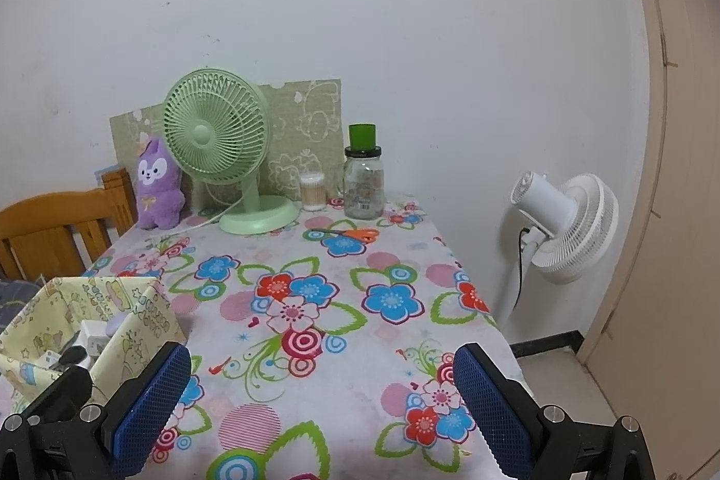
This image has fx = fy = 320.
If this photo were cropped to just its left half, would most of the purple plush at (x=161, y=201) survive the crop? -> Yes
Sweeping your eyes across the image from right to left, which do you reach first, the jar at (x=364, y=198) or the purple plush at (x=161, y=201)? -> The jar
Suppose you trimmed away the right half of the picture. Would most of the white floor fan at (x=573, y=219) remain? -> No
